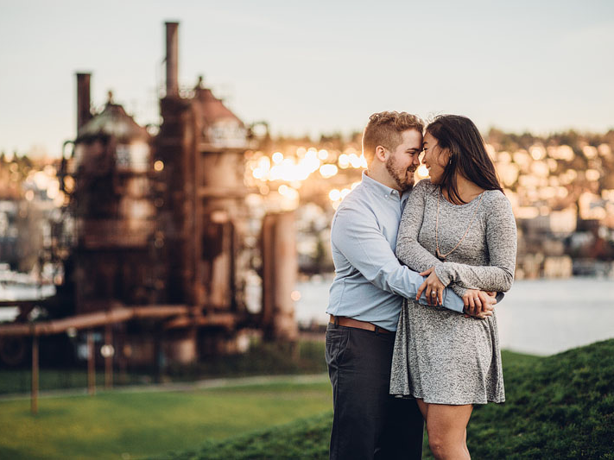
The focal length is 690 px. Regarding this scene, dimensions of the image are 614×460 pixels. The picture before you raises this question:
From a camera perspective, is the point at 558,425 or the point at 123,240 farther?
the point at 123,240

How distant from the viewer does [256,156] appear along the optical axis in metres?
30.2

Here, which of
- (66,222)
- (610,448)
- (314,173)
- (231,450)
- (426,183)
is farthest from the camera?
(66,222)

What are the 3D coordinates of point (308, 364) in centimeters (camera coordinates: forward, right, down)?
(2721, 7, 530)

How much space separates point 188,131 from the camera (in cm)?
2674

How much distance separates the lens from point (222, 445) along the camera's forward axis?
9337 mm

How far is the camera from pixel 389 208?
4155 mm

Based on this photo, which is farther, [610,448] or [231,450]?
[231,450]

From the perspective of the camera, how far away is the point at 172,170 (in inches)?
1062

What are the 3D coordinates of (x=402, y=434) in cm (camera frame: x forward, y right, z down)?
(427, 59, 126)

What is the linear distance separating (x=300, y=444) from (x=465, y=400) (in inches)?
209

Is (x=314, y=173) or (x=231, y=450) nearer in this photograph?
(x=231, y=450)

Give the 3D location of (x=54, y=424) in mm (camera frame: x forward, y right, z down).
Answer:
(13312, -4874, 3756)

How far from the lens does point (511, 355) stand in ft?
44.9

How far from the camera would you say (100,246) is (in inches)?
1126

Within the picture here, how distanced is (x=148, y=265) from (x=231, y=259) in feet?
11.2

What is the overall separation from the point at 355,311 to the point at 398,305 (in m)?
0.26

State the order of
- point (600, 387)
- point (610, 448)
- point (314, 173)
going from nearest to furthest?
1. point (610, 448)
2. point (600, 387)
3. point (314, 173)

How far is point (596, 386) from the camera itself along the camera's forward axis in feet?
21.9

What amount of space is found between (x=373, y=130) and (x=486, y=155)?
67 cm

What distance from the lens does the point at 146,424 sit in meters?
13.7

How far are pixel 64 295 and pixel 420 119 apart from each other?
1162 inches

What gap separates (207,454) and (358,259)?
19.2ft
